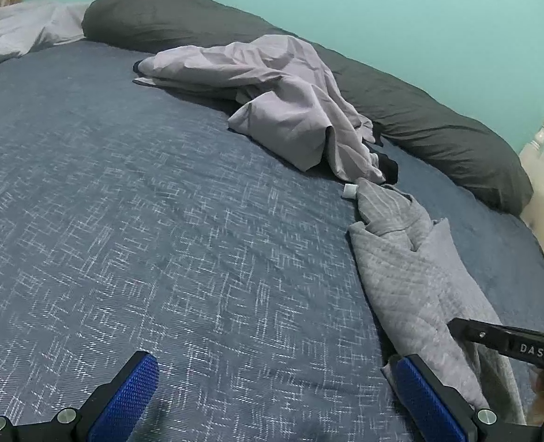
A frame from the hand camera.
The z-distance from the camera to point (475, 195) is 89 cm.
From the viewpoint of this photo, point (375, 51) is 93 cm away.
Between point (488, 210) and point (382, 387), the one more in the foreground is point (382, 387).
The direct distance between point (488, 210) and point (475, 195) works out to 8 cm.
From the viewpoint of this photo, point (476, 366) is 19 cm away.
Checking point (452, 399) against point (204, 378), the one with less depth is point (452, 399).
